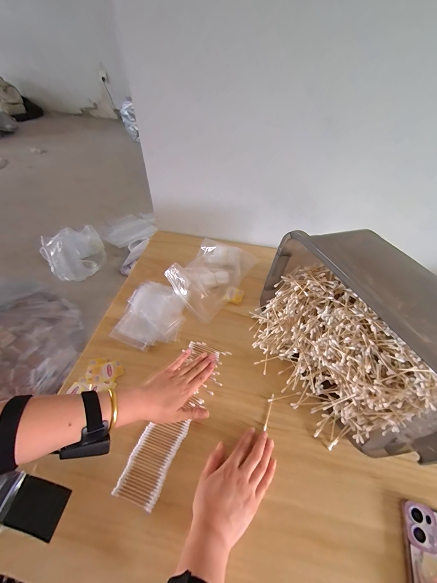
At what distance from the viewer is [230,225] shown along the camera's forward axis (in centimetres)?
78.3

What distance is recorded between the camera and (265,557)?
1.182 ft

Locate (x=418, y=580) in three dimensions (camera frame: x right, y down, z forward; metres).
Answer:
(0.276, 0.400, 0.343)

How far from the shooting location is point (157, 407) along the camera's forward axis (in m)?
0.425

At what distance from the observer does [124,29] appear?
1.598 feet

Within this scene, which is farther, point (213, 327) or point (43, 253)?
point (43, 253)

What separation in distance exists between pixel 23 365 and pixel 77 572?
0.799m

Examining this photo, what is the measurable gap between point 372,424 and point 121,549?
0.444 m

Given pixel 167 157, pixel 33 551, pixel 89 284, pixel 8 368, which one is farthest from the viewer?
pixel 89 284

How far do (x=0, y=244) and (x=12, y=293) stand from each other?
740mm

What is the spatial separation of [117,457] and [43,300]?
929 millimetres

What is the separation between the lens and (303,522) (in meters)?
0.386

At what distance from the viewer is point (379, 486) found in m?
0.414

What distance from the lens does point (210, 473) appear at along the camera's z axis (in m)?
0.401

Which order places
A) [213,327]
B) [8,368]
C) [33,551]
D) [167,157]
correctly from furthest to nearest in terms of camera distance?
[8,368] > [167,157] > [213,327] > [33,551]

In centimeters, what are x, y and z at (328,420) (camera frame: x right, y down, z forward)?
(20.5, 23.8, 46.0)

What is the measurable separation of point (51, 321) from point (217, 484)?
0.968 m

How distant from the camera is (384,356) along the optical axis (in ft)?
1.418

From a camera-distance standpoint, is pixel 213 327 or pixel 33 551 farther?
pixel 213 327

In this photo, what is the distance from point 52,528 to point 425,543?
55.8 centimetres

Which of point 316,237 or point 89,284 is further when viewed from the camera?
point 89,284

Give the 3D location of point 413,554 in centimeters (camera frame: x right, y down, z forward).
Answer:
(28.3, 38.2, 36.0)

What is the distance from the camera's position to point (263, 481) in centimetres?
40.4
